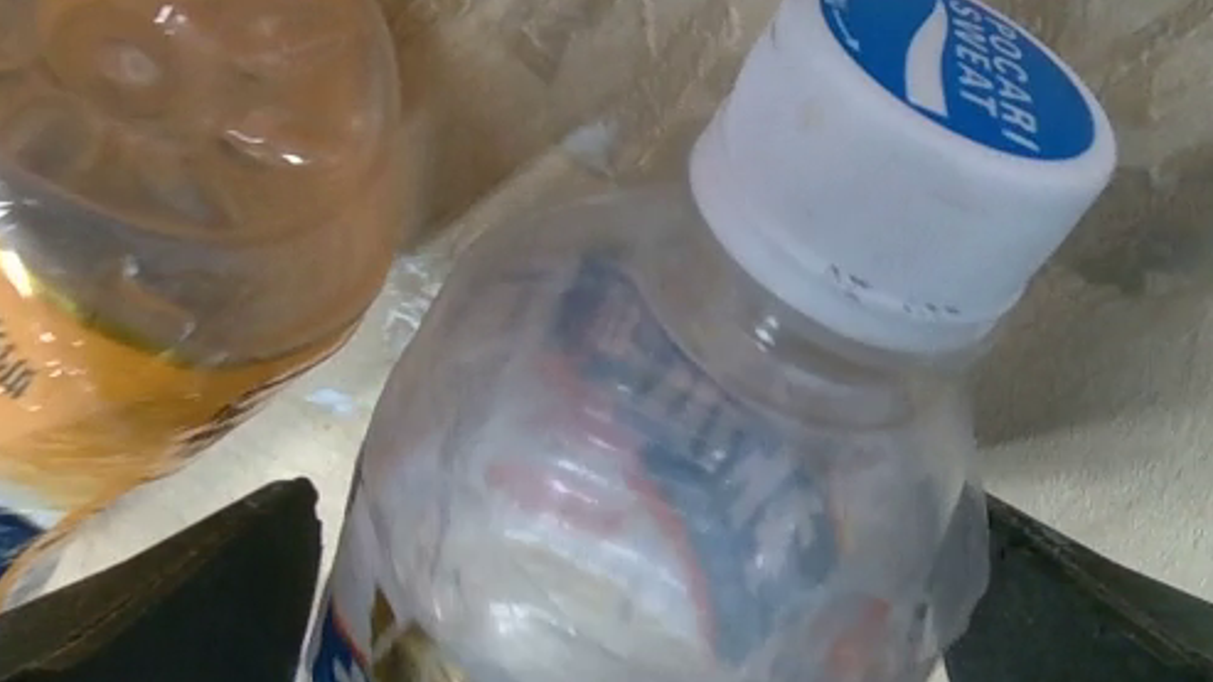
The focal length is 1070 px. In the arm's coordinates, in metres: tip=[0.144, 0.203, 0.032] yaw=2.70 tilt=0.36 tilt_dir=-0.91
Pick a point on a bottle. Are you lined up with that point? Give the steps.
Bottle: at (18, 67)
Where the gripper would land: (614, 565)
Error right in the image ≈ -0.041 m
Error up in the image ≈ 0.078 m
Image right, in the arm's axes = (cos(yaw), sin(yaw)) = (cos(2.70), sin(2.70)) = (-0.904, 0.427)
Image up, in the arm's axes = (-sin(yaw), cos(yaw)) = (-0.427, -0.904)
Move = error right · image right + error up · image up = -0.041 · (-0.904, 0.427) + 0.078 · (-0.427, -0.904) = (0.004, -0.088) m
Goal = tip + move = (0.144, 0.203) + (0.004, -0.088) = (0.148, 0.115) m
Length of the move = √(0.004² + (-0.088)²) = 0.088 m
Lined up (within 0.02 m)? 0.088 ≥ 0.02, so no
